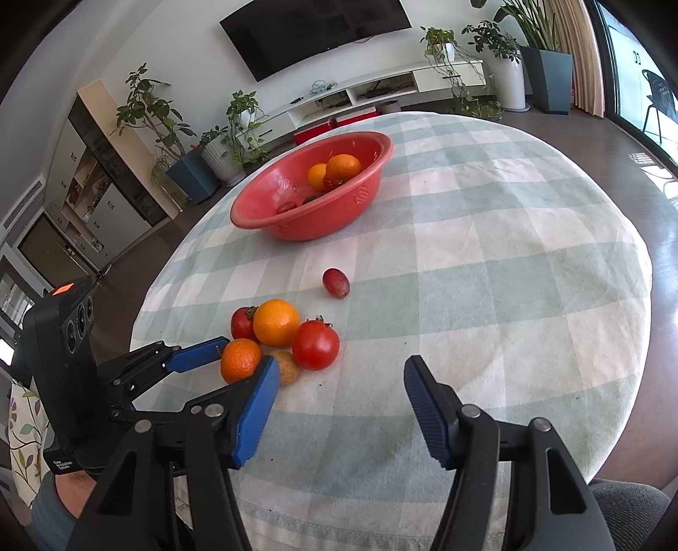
The z-distance from the camera to pixel column 172, row 296 is 13.3in.
The estimated depth of pixel column 356, row 392 from the camera is 6.2in.
The distance from the camera to pixel column 526, row 207 is 7.2in.
Looking through the camera, pixel column 488, row 181 is about 8.8in away.
Pixel column 443, row 86 sits 49.1in from the camera.
